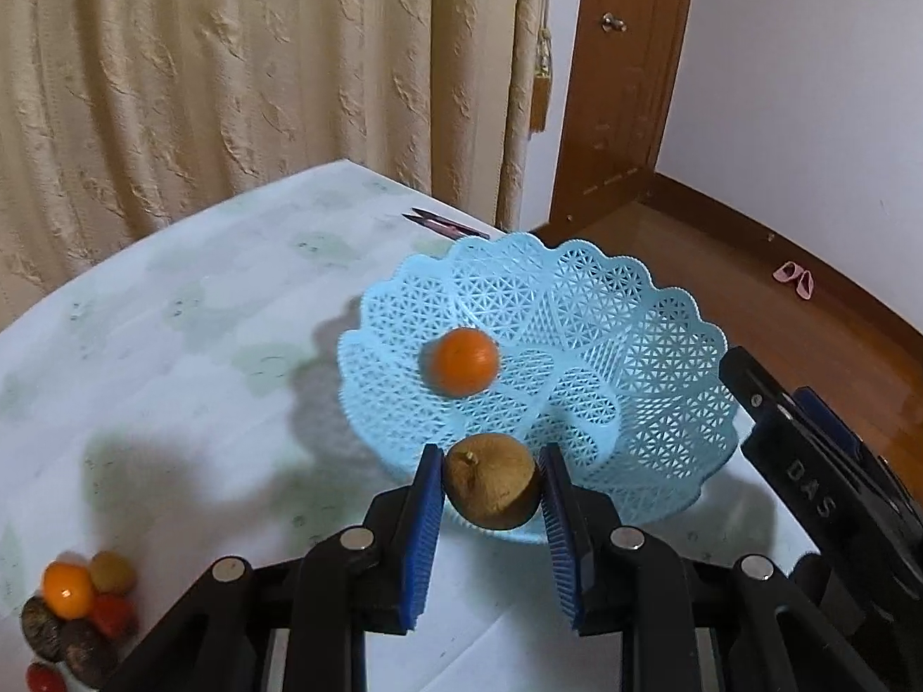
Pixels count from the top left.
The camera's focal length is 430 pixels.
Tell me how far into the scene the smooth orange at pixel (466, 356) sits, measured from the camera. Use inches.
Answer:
approximately 9.5 inches
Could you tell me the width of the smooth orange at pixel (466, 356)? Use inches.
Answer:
approximately 1.6 inches
